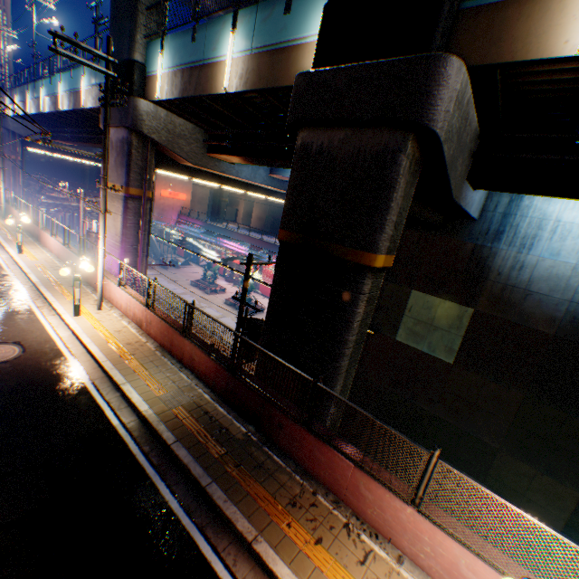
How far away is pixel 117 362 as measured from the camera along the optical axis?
363 inches

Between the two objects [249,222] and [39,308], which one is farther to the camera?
[249,222]

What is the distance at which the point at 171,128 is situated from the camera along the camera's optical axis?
1520 cm

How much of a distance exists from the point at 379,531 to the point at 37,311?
13.8m

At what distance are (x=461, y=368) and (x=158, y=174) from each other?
4834 cm

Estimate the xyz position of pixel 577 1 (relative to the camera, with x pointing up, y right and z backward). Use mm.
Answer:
(5066, 5066, -5090)

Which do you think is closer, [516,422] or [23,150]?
[516,422]

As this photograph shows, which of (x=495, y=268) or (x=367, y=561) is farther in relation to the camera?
(x=495, y=268)

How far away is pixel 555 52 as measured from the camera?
5.30m

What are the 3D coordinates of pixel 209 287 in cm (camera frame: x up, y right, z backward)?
(28, -997, -3606)

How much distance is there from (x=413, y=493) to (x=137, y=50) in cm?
1963

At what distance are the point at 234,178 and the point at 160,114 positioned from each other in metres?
6.37

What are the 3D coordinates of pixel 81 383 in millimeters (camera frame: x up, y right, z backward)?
(-2691, -5967, -8320)

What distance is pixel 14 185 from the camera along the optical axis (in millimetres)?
34719

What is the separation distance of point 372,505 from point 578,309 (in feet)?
40.0

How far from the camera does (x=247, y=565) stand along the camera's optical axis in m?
4.95

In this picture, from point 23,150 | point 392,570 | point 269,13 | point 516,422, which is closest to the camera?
point 392,570

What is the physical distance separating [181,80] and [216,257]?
109ft

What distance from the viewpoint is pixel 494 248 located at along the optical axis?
1328cm

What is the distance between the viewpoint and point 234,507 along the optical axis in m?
5.66

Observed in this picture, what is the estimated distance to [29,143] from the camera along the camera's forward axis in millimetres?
35062

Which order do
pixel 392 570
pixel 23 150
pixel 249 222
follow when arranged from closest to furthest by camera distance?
pixel 392 570 < pixel 23 150 < pixel 249 222

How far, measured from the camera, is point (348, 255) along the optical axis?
24.2ft
